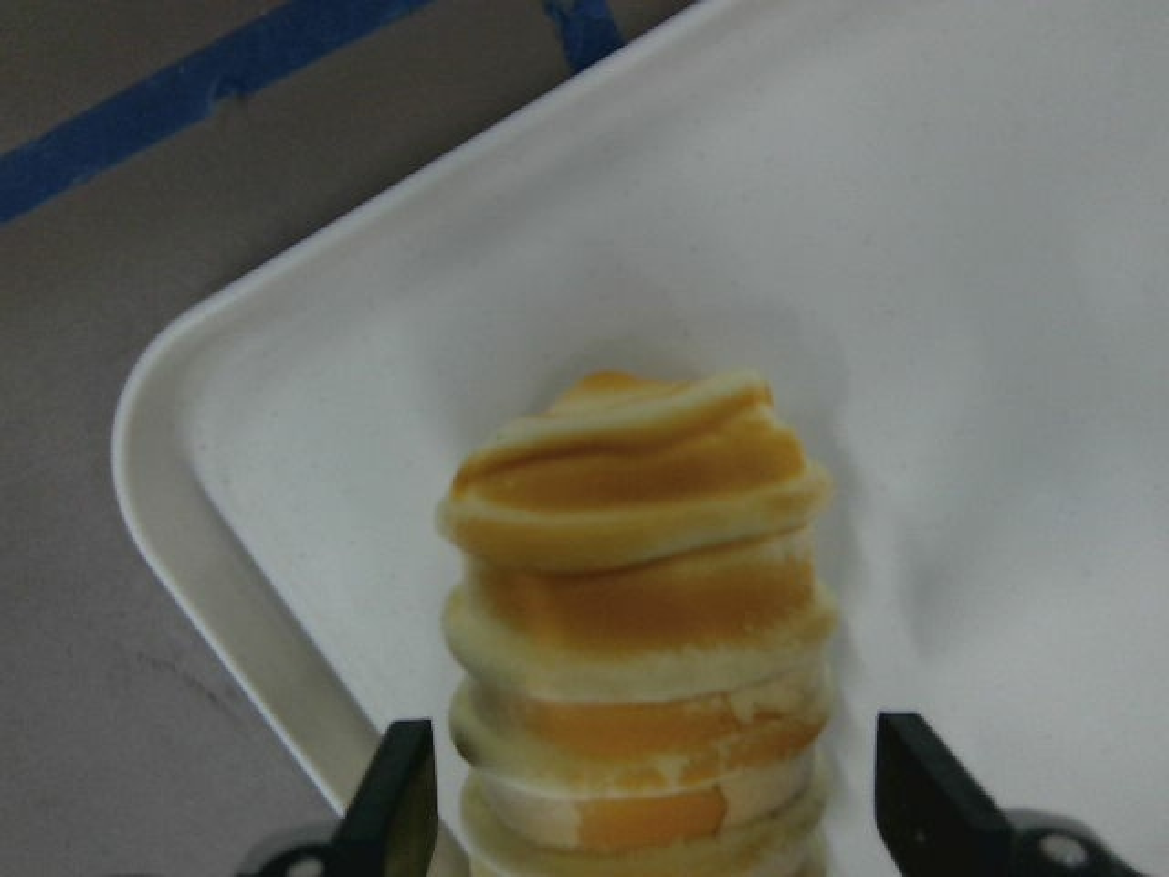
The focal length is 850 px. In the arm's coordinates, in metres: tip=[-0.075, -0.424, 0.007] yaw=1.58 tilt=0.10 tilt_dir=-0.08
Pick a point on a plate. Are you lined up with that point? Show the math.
Plate: pixel (895, 209)
Going straight down, the gripper lands at: (650, 744)
Gap right in the picture ≈ 0.044 m
Gap up in the picture ≈ 0.097 m
Picture right, in the arm's axes = (cos(yaw), sin(yaw)) = (cos(1.58), sin(1.58)) = (-0.009, 1.000)
Picture up, in the arm's axes = (-sin(yaw), cos(yaw)) = (-1.000, -0.009)
Move = gap right · picture right + gap up · picture up = 0.044 · (-0.009, 1.000) + 0.097 · (-1.000, -0.009) = (-0.097, 0.043) m
Goal = tip + move = (-0.075, -0.424) + (-0.097, 0.043) = (-0.172, -0.381) m
Length of the move = √((-0.097)² + 0.043²) = 0.106 m
Lined up (within 0.02 m)? 0.106 ≥ 0.02, so no
